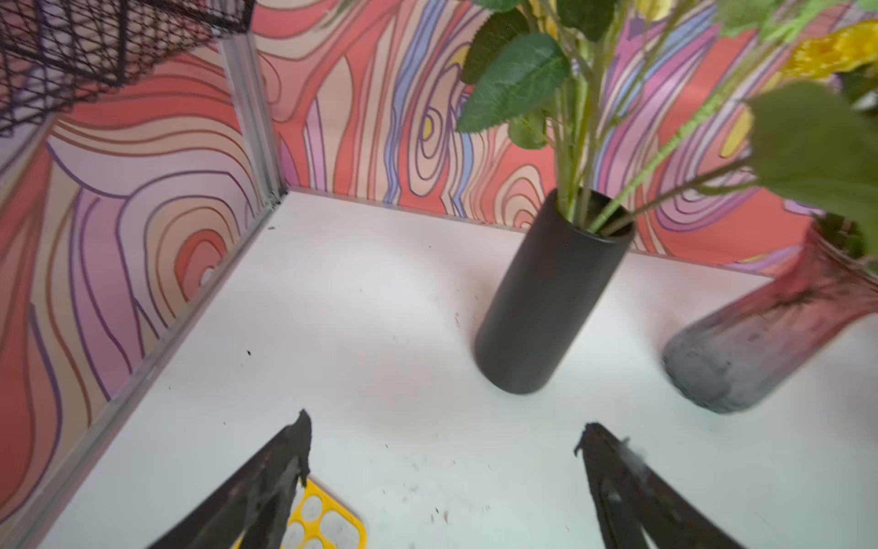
Which way is the black vase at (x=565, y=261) from the gripper, left or right?

That's right.

Quick check: fingertips to the black vase, along the approach axis, how far in cm?

Still 15.0cm.

